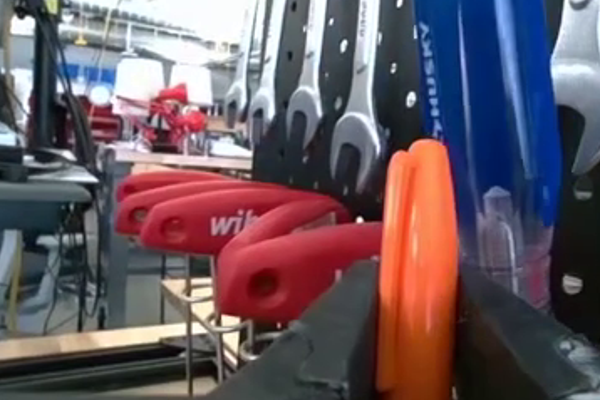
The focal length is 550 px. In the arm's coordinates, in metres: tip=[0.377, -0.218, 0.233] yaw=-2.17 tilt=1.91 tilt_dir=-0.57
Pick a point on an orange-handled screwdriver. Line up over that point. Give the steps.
Orange-handled screwdriver: at (418, 245)
Spot straight below the gripper: (416, 288)
Error right in the image: about -0.002 m
Error up in the image: about -0.018 m (as if seen from straight overhead; perspective puts the point's pixel above the landing spot)
Image right, in the arm's axes = (cos(yaw), sin(yaw)) = (cos(-2.17), sin(-2.17)) = (-0.564, -0.826)
Image up, in the arm's axes = (-sin(yaw), cos(yaw)) = (0.826, -0.564)
Move = error right * image right + error up * image up = -0.002 * (-0.564, -0.826) + (-0.018) * (0.826, -0.564) = (-0.014, 0.012) m
New position = tip + move = (0.377, -0.218) + (-0.014, 0.012) = (0.363, -0.206) m
Distance to move = sqrt((-0.014)^2 + 0.012^2) = 0.018 m
Lined up before moving (within 0.02 m)? 0.018 < 0.02, so yes
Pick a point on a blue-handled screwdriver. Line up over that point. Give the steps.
Blue-handled screwdriver: at (490, 77)
Spot straight below the gripper: (416, 288)
Error right in the image: about 0.011 m
Error up in the image: about -0.001 m
Image right, in the arm's axes = (cos(yaw), sin(yaw)) = (cos(-2.17), sin(-2.17)) = (-0.564, -0.826)
Image up, in the arm's axes = (-sin(yaw), cos(yaw)) = (0.826, -0.564)
Move = error right * image right + error up * image up = 0.011 * (-0.564, -0.826) + (-0.001) * (0.826, -0.564) = (-0.007, -0.009) m
New position = tip + move = (0.377, -0.218) + (-0.007, -0.009) = (0.370, -0.227) m
Distance to move = sqrt((-0.007)^2 + (-0.009)^2) = 0.011 m
Lined up before moving (within 0.02 m)? 0.011 < 0.02, so yes
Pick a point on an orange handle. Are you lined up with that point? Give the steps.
Orange handle: at (418, 312)
Spot straight below the gripper: (416, 288)
Error right in the image: about -0.002 m
Error up in the image: about -0.021 m
Image right, in the arm's axes = (cos(yaw), sin(yaw)) = (cos(-2.17), sin(-2.17)) = (-0.564, -0.826)
Image up, in the arm's axes = (-sin(yaw), cos(yaw)) = (0.826, -0.564)
Move = error right * image right + error up * image up = -0.002 * (-0.564, -0.826) + (-0.021) * (0.826, -0.564) = (-0.016, 0.013) m
New position = tip + move = (0.377, -0.218) + (-0.016, 0.013) = (0.361, -0.205) m
Distance to move = sqrt((-0.016)^2 + 0.013^2) = 0.021 m
Lined up (within 0.02 m)? 0.021 >= 0.02, so no
